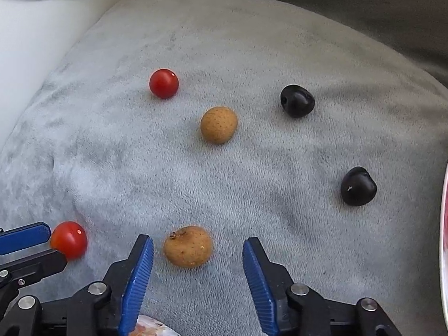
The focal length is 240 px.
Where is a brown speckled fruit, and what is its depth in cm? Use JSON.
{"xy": [188, 247], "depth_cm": 13.8}
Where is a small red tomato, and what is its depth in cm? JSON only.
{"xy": [164, 81], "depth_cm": 19.0}
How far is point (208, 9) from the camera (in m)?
0.222
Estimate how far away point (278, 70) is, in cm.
17.7
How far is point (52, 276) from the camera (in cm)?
18.5
